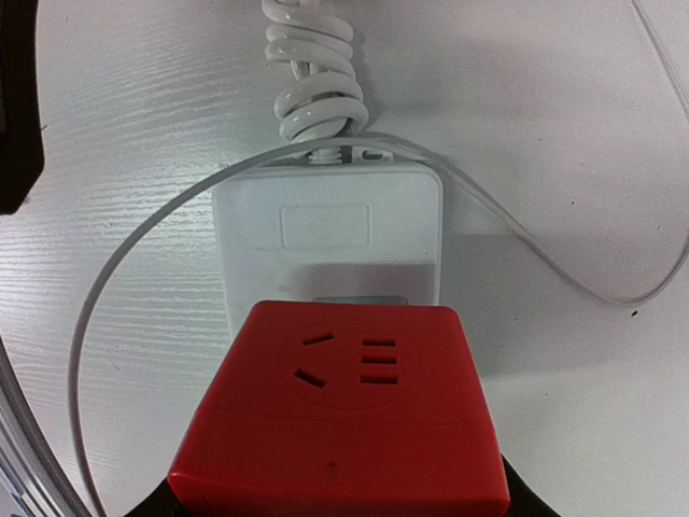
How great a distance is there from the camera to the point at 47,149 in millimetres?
144

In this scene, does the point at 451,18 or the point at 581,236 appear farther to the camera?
the point at 581,236

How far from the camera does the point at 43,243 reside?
15.9 centimetres

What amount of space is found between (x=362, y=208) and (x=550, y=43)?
0.115 m

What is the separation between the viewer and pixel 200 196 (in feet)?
0.489

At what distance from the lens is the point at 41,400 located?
19.3cm

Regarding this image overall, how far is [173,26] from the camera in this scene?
128mm

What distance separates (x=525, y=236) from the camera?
14.8 cm

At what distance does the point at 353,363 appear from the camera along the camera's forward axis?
76 mm

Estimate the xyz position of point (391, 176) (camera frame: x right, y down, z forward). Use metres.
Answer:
(0.017, -0.026, 0.114)

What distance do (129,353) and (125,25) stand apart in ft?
0.544

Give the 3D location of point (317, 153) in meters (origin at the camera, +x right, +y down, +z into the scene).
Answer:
(-0.007, -0.036, 0.123)

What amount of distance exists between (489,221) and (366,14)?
0.099 meters

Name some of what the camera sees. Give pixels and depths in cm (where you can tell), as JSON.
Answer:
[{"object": "red plug", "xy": [345, 420], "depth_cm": 6.2}, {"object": "strip", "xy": [329, 232], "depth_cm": 12.0}, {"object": "thin white cord", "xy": [113, 263]}]

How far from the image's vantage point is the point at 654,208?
0.140 meters

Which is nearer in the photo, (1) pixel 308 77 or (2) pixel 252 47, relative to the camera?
(1) pixel 308 77

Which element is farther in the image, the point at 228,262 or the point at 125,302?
the point at 125,302
